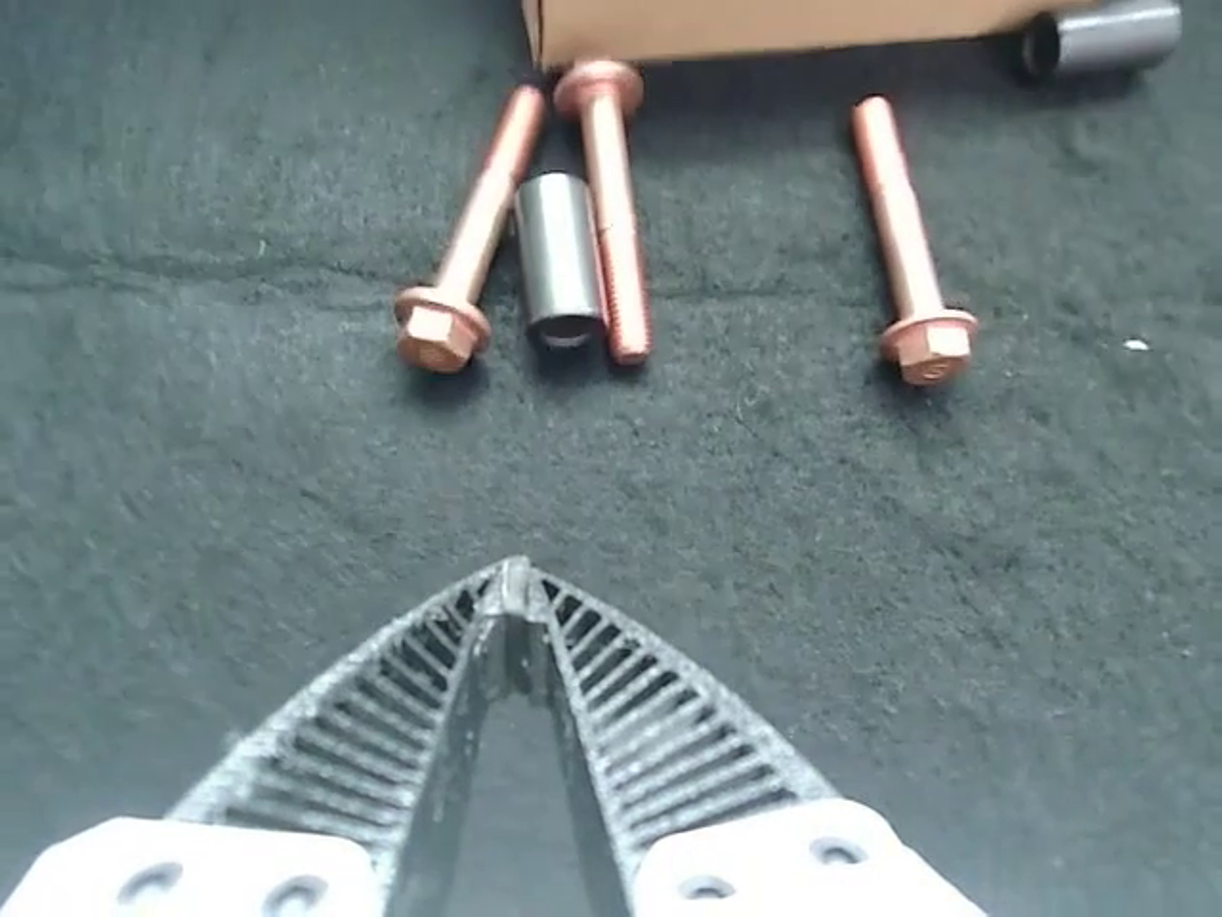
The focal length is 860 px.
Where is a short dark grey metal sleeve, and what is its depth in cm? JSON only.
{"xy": [554, 218], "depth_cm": 21.3}
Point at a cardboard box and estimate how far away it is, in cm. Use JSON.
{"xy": [625, 29], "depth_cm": 25.2}
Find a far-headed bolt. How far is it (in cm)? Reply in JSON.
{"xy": [600, 94], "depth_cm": 23.5}
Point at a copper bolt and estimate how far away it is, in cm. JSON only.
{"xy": [927, 342], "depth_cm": 19.7}
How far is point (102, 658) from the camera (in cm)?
18.1
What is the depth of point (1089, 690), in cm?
17.4
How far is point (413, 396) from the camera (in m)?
0.208
